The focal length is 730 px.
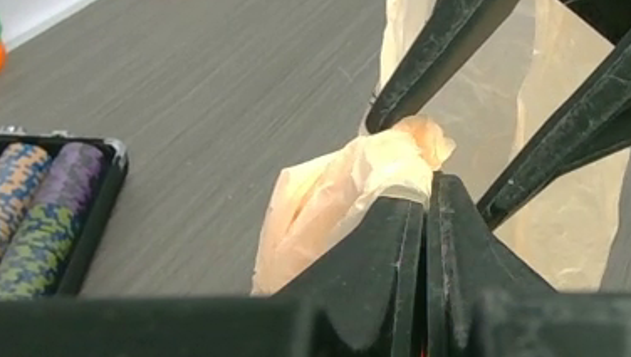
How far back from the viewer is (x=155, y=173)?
2.214 ft

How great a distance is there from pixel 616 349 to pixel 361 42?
79.0 cm

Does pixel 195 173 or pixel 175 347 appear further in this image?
pixel 195 173

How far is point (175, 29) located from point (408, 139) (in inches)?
28.53

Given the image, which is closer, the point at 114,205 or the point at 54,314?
the point at 54,314

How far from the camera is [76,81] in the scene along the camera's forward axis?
2.518 ft

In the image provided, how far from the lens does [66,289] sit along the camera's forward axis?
56.1 centimetres

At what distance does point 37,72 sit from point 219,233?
0.969 feet

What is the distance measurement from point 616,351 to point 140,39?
0.823m

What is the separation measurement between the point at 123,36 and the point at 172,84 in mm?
106

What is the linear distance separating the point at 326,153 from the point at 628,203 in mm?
281

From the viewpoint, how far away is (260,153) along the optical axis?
27.10 inches

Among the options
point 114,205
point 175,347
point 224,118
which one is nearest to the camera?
point 175,347

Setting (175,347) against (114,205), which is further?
(114,205)

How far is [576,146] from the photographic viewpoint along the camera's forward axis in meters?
0.142

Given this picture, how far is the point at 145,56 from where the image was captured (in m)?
0.795

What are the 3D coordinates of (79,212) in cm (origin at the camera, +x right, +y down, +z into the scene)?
(-17.8, 2.4, 60.2)

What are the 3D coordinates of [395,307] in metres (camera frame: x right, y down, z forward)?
(0.009, 0.014, 0.080)

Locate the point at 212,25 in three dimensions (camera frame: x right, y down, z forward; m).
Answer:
(-0.114, -0.173, 0.829)

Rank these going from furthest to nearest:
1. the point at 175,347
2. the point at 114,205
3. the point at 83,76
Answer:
the point at 83,76 → the point at 114,205 → the point at 175,347

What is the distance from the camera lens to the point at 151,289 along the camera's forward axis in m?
0.589

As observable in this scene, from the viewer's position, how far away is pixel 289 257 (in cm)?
15.6

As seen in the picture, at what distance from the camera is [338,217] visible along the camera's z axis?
144 mm
